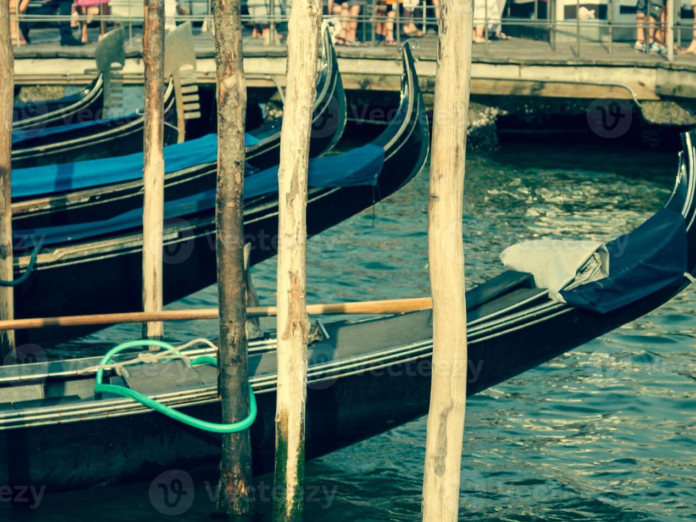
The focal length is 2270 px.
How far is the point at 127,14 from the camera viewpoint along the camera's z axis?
30834mm

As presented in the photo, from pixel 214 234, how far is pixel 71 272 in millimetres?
1125

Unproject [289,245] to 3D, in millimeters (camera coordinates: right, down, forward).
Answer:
(-248, -67, 9673)

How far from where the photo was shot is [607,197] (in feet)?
80.9

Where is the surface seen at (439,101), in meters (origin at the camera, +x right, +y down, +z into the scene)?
(0.34, -0.59, 8.45)

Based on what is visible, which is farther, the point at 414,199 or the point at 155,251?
the point at 414,199

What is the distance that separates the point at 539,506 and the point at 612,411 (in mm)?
2733

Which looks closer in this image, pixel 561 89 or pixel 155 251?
pixel 155 251

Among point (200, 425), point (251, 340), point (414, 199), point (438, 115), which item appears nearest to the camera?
point (438, 115)

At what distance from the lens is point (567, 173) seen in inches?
1054

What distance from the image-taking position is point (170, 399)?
36.4 ft

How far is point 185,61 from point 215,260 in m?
3.62

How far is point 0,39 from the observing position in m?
13.8

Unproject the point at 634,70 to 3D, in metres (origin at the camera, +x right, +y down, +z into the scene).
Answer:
(3.28, -2.19, 25.97)

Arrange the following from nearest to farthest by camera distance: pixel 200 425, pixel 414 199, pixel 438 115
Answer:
1. pixel 438 115
2. pixel 200 425
3. pixel 414 199

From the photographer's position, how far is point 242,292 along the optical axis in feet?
34.6

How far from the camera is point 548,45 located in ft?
96.3

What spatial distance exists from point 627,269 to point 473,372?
101cm

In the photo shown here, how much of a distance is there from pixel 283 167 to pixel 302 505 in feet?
5.66

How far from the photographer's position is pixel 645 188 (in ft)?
83.0

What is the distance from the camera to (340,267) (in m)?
20.9

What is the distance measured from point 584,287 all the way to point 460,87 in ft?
11.7
